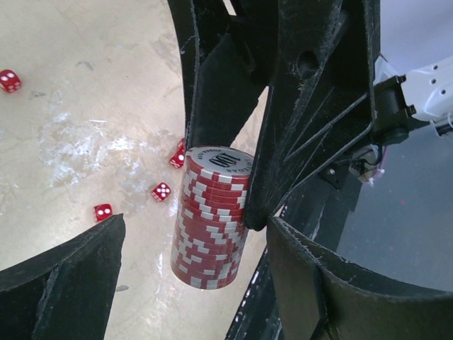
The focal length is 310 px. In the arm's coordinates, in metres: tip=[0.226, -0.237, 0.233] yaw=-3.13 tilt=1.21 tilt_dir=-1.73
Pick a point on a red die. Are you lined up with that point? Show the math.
Red die: pixel (9, 81)
Going straight down, the gripper lands at: (194, 222)
Offset right in the picture: about -0.134 m
Offset up in the picture: about 0.171 m
Picture right, in the arm's axes = (cos(yaw), sin(yaw)) = (cos(-3.13), sin(-3.13)) = (-1.000, -0.012)
Picture up, in the arm's axes = (-sin(yaw), cos(yaw)) = (0.012, -1.000)
Move = offset right * picture right + offset up * picture up = -0.134 * (-1.000, -0.012) + 0.171 * (0.012, -1.000) = (0.136, -0.169) m
New position = tip + move = (0.226, -0.237) + (0.136, -0.169) = (0.362, -0.406) m
Distance to move = sqrt(0.136^2 + (-0.169)^2) = 0.217 m
Lined up (within 0.02 m)? 0.217 >= 0.02, so no
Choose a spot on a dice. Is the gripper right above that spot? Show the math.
Dice: pixel (105, 209)
Going straight down, the gripper lands at: (194, 222)
Offset right in the picture: about -0.021 m
Offset up in the picture: about 0.045 m
Picture right, in the arm's axes = (cos(yaw), sin(yaw)) = (cos(-3.13), sin(-3.13)) = (-1.000, -0.012)
Picture up, in the arm's axes = (-sin(yaw), cos(yaw)) = (0.012, -1.000)
Move = offset right * picture right + offset up * picture up = -0.021 * (-1.000, -0.012) + 0.045 * (0.012, -1.000) = (0.022, -0.045) m
New position = tip + move = (0.226, -0.237) + (0.022, -0.045) = (0.248, -0.282) m
Distance to move = sqrt(0.022^2 + (-0.045)^2) = 0.050 m
Lined up (within 0.02 m)? 0.050 >= 0.02, so no
